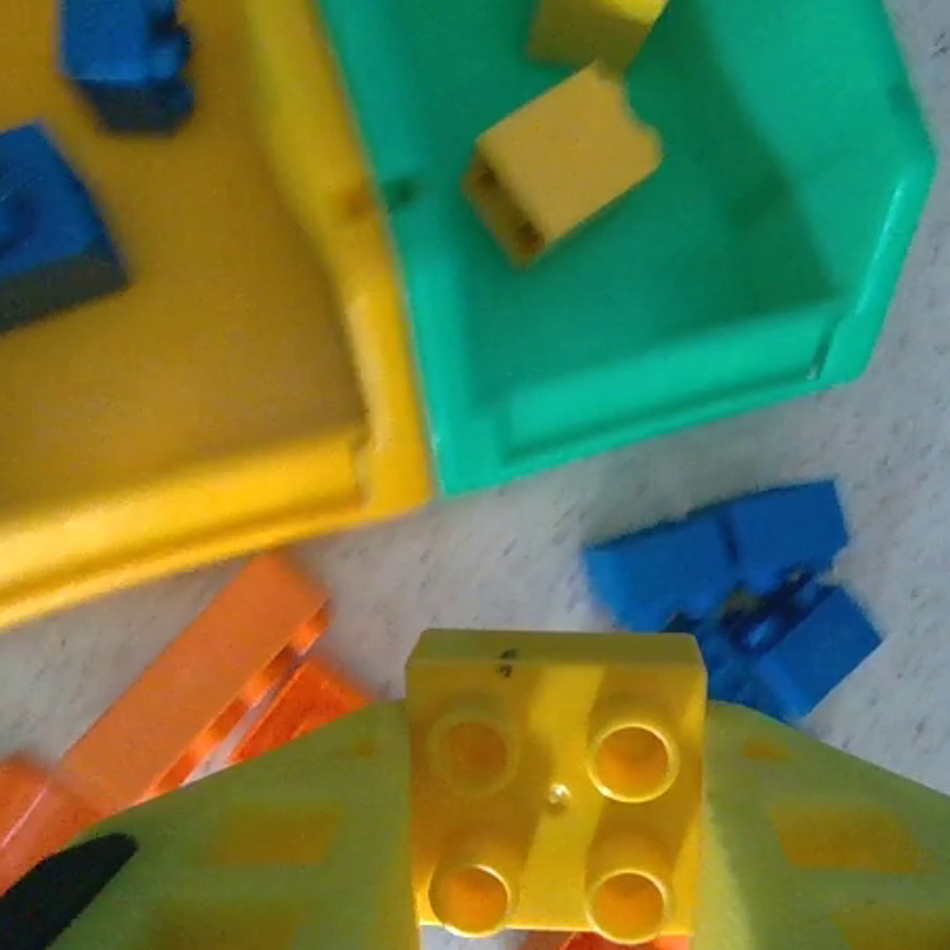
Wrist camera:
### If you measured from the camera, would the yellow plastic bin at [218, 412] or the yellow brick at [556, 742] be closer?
That would be the yellow brick.

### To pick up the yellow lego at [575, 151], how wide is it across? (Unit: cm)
My estimate is 3.2 centimeters.

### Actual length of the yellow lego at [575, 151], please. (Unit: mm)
Probably 49 millimeters.

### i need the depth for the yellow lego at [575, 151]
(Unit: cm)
Looks like 20.6 centimeters.

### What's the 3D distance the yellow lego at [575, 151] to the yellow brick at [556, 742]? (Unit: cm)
Around 16.3 centimeters, point to point.

